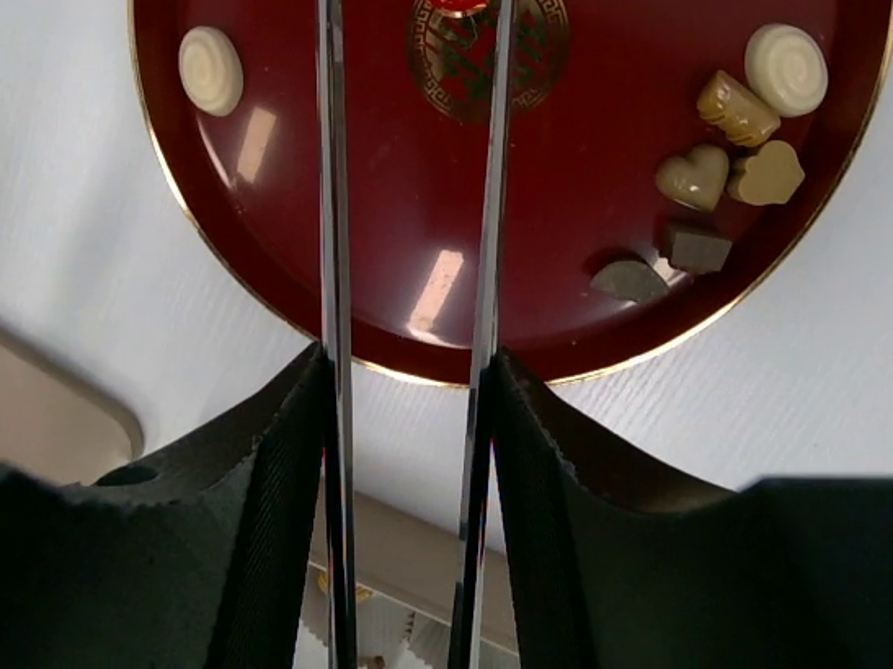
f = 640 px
The brown cube at 696,252 would linger in the frame longest under a pan in which direction, left or right? Right.
To put the brown cube at 696,252 at the image centre by sliding the object itself, should it move left or right? Left.
Which side of the tan candy at 728,105 is its near side to the gripper, left or right, as the camera sees it? Left.
